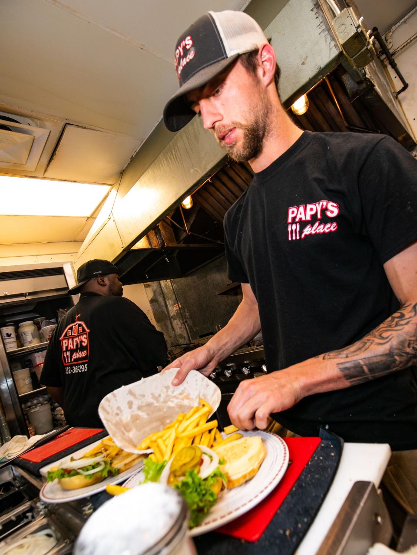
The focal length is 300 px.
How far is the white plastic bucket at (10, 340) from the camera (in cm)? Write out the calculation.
Edges: (6, 326), (13, 350)
Real size ≈ 30.5 cm
Size in the image = √((13 - 6)² + (350 - 326)²) = 25 px
Depth = focal length · real size / size in the image = 300 · 30.5 / 25 = 366.0 cm
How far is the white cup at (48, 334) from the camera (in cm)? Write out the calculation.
Edges: (53, 323), (44, 341)
Real size ≈ 25.6 cm
Size in the image = √((53 - 44)² + (341 - 323)²) = 20 px
Depth = focal length · real size / size in the image = 300 · 25.6 / 20 = 384.0 cm
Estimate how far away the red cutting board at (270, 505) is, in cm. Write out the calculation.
Edges: (310, 437), (235, 538)
Real size ≈ 25.9 cm
Size in the image = √((310 - 235)² + (538 - 437)²) = 126 px
Depth = focal length · real size / size in the image = 300 · 25.9 / 126 = 61.7 cm
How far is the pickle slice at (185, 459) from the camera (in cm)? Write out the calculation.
Edges: (170, 473), (201, 451)
Real size ≈ 8.5 cm
Size in the image = √((201 - 170)² + (473 - 451)²) = 38 px
Depth = focal length · real size / size in the image = 300 · 8.5 / 38 = 67.1 cm
